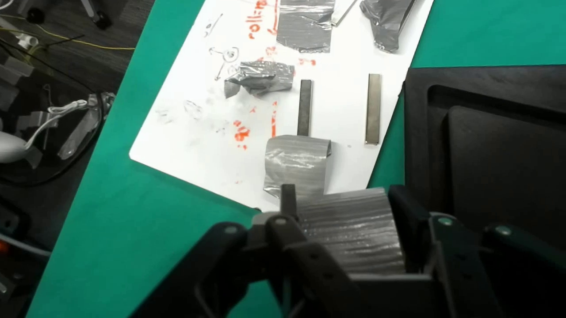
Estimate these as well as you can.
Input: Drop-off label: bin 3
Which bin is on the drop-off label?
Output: The label says bin 3.
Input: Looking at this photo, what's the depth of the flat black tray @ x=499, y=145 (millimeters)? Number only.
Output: 215
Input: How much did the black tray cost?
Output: The photo can't show what the black tray cost.
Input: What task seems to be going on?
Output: Handling pieces of grey tape
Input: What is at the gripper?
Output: The gripper seems to be holding or touching a wide piece of shiny grey tape.
